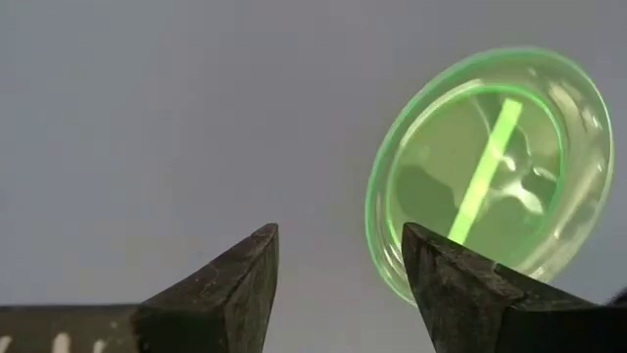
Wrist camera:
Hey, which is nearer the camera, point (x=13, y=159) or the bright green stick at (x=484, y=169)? Point (x=13, y=159) is closer.
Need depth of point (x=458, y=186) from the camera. 181 millimeters from the camera.
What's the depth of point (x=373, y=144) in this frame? Around 163 millimeters.
